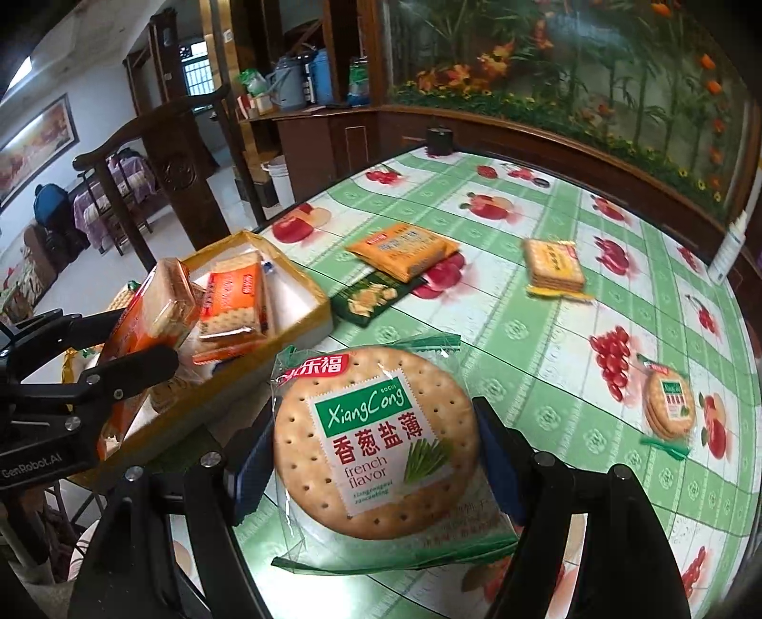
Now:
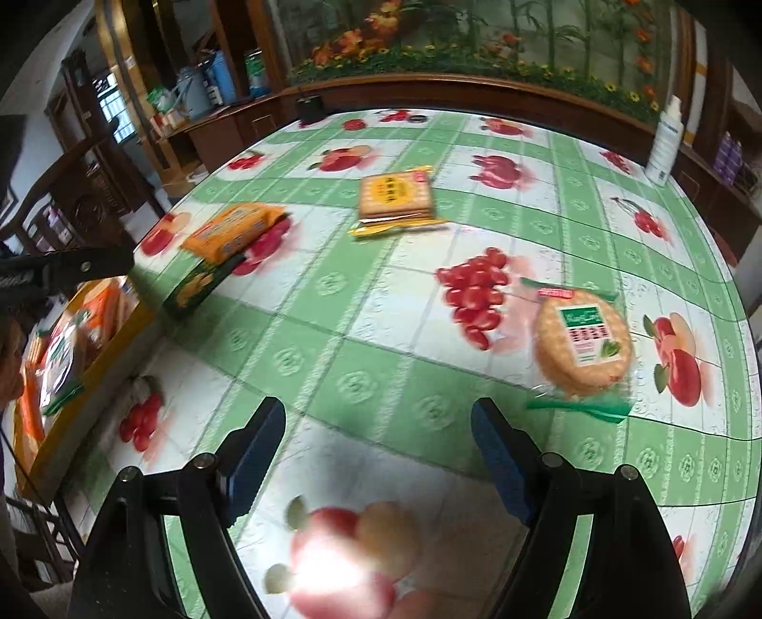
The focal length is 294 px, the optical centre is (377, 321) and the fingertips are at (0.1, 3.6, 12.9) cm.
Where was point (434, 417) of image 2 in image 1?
[594, 444]
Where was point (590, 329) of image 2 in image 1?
[676, 396]
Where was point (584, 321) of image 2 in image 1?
[673, 391]
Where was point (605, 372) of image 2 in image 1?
[682, 426]
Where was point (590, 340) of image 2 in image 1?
[676, 404]
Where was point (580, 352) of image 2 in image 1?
[671, 411]
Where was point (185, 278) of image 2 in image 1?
[355, 283]
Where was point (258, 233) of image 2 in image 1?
[436, 261]
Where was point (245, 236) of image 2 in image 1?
[429, 262]
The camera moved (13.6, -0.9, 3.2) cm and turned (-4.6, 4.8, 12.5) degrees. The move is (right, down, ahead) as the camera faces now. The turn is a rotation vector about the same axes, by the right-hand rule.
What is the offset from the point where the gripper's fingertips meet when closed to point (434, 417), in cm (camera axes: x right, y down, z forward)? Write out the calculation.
Same point in image 1: (594, 444)
Lens distortion: too large to triangulate
Depth: about 15.3 cm
Right of the camera: about 3.1 cm
Down from the camera: about 5.3 cm
Offset = (right, down, depth) - fingertips = (3.1, 5.3, 15.3) - (0.1, 3.6, 12.9) = (3.0, 1.7, 2.4) cm
Is that point where the fingertips would close? no
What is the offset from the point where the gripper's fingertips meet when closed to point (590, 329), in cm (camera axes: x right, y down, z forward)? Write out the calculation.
Same point in image 1: (676, 396)
Lens distortion: too large to triangulate
Depth: about 14.8 cm
Right of the camera: about 13.3 cm
Down from the camera: about 0.5 cm
Offset = (right, down, depth) - fingertips = (13.3, 0.5, 14.8) - (0.1, 3.6, 12.9) = (13.2, -3.1, 1.9) cm
Is that point where the fingertips would close? no
